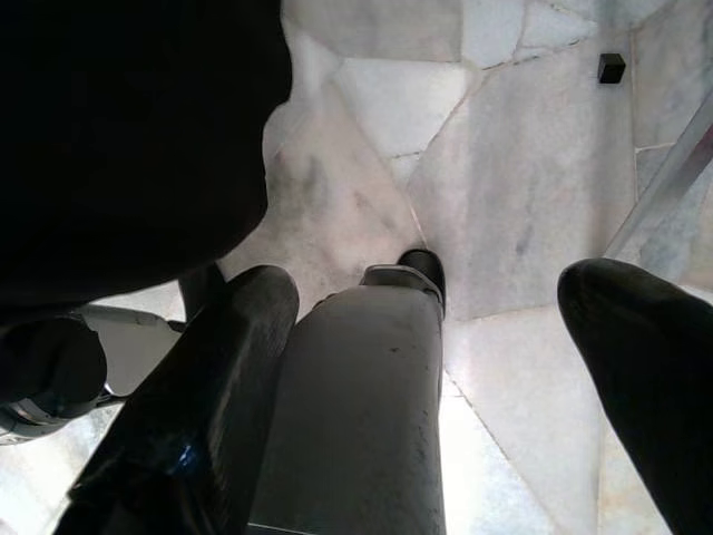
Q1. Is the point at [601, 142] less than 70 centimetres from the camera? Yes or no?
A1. Yes.

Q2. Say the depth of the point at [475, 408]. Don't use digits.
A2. Fifty-nine centimetres.

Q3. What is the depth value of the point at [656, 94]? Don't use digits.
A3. Fifty centimetres.

